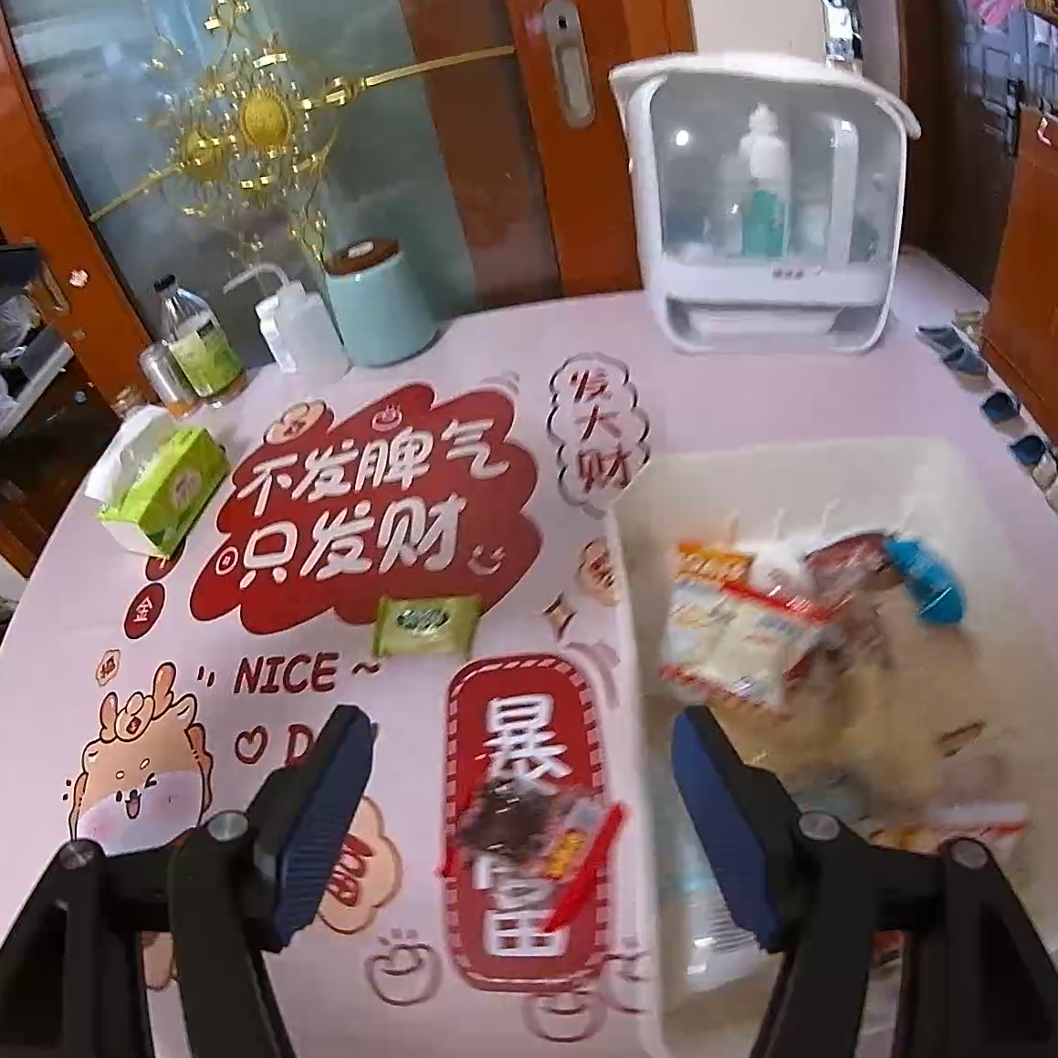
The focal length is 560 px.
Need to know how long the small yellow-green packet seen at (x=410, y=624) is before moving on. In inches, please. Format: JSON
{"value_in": 3}
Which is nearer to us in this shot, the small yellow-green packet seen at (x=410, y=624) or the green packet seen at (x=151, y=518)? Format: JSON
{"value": "small yellow-green packet"}
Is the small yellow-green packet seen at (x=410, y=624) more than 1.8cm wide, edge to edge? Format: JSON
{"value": true}
